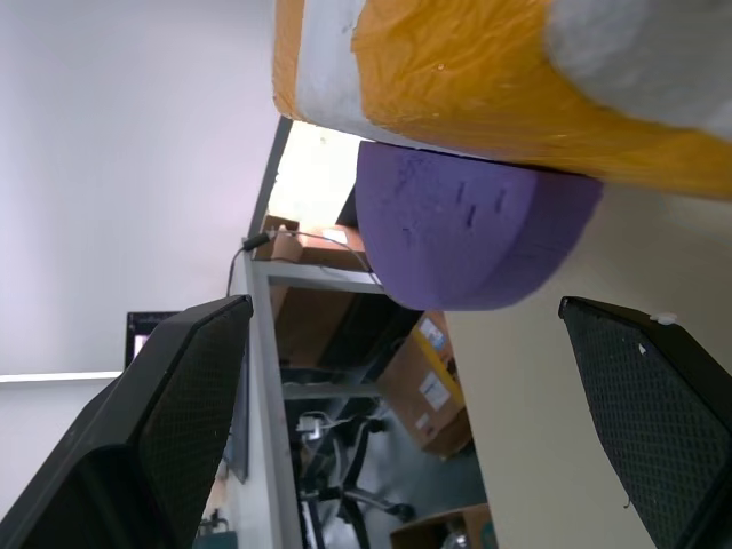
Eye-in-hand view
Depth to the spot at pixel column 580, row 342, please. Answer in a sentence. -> That's 95 millimetres.
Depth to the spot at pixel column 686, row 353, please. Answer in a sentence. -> That's 71 millimetres.
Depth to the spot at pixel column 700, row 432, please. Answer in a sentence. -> That's 62 millimetres.
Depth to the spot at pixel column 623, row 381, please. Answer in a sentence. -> That's 79 millimetres.
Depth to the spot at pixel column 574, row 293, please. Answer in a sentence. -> That's 117 millimetres.
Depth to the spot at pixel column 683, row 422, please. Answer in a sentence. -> That's 65 millimetres.
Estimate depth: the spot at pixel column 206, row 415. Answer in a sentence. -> That's 75 millimetres.
